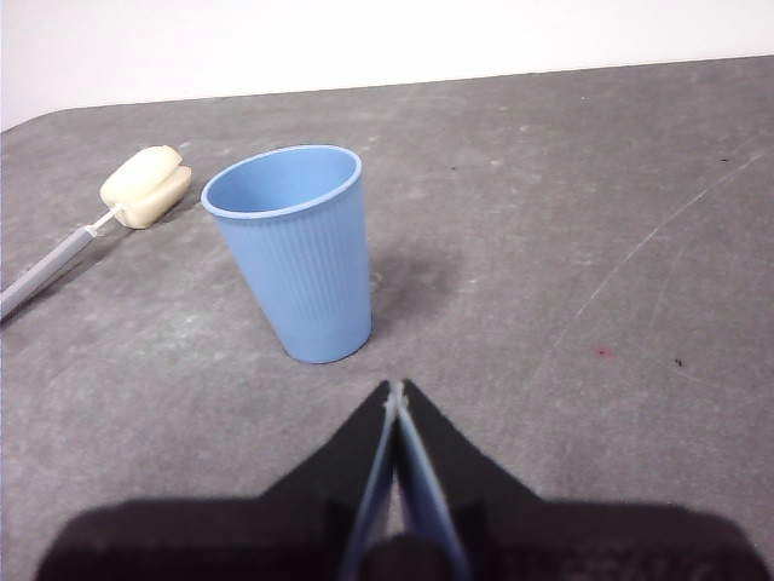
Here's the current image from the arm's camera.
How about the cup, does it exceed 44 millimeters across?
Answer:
yep
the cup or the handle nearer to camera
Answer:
the cup
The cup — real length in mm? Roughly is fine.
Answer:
~118 millimeters
